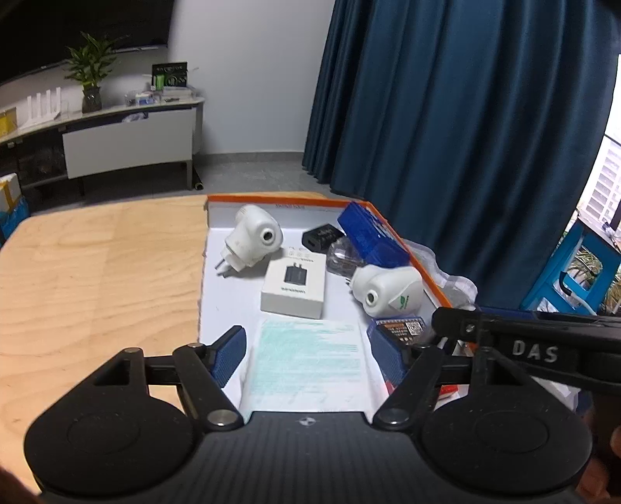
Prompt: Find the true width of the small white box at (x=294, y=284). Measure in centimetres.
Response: 5.7

